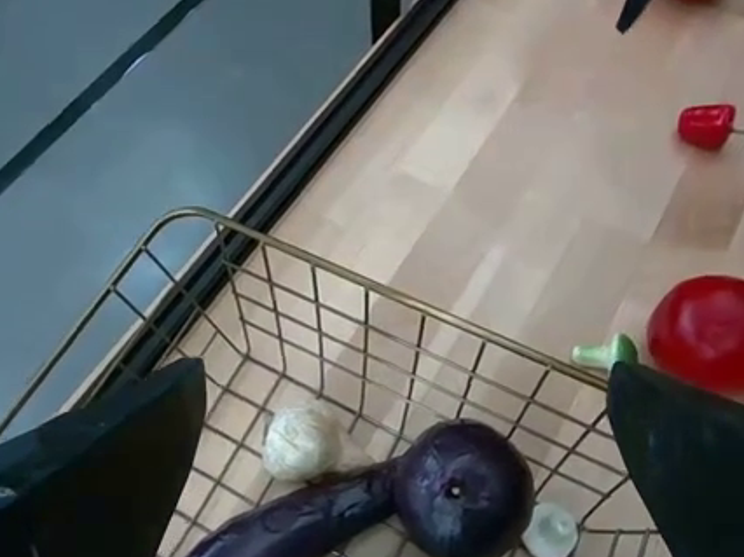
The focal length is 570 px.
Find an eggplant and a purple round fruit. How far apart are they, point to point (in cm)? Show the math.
Eggplant: pixel (273, 540), depth: about 28.8 cm
Purple round fruit: pixel (463, 474), depth: about 26.4 cm
Offset across the image: about 10.2 cm
Depth offset = 28.8 - 26.4 = 2.4 cm
Distance = sqrt(offset across the image^2 + depth offset^2) = sqrt(10.2^2 + 2.4^2) = 10.5 cm
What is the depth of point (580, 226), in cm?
40.8
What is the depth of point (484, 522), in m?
0.259
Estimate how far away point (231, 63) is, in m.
1.707
